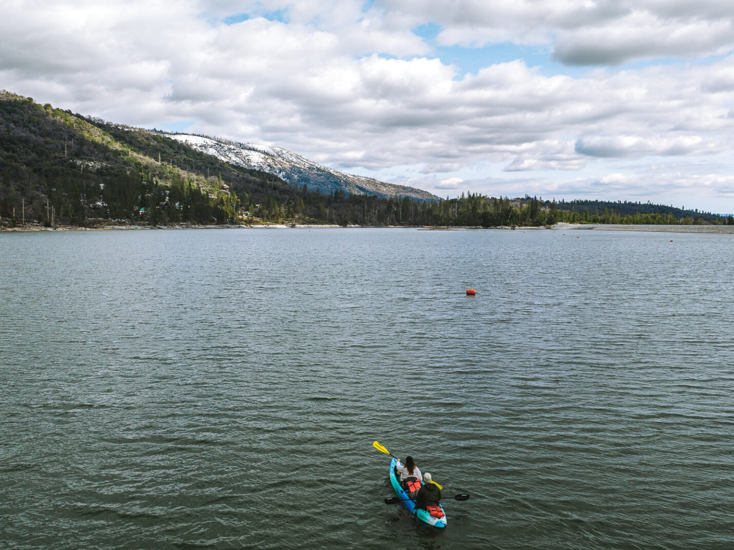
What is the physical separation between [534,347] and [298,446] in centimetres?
2155

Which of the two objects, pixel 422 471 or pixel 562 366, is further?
pixel 562 366

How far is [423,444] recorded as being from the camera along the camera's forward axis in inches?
859

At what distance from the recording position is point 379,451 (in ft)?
68.7

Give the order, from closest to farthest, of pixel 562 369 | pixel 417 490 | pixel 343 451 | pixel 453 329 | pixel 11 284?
pixel 417 490 → pixel 343 451 → pixel 562 369 → pixel 453 329 → pixel 11 284

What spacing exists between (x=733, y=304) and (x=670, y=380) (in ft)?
111

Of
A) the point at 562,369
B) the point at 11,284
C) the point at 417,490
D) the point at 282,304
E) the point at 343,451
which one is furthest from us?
the point at 11,284

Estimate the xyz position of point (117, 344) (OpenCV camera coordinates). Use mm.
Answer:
(-17393, 4850, 36743)

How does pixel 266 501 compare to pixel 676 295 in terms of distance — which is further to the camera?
pixel 676 295

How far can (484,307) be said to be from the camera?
53.3 m

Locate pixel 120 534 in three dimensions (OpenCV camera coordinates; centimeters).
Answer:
(-717, 757, 1549)

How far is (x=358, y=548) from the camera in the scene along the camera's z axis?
15.2 metres

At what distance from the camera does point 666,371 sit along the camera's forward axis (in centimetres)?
3157

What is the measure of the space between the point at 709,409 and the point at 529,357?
10.9 m

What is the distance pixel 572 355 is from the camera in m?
35.0

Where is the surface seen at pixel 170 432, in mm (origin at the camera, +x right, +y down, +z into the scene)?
(-8308, 6676, 22426)

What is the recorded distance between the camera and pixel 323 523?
16190 mm

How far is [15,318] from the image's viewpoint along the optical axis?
44393 millimetres

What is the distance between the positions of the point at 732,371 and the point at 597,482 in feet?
61.7

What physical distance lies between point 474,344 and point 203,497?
79.7 ft

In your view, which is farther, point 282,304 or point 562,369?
point 282,304

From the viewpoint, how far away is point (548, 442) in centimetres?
2184

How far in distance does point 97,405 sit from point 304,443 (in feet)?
36.6
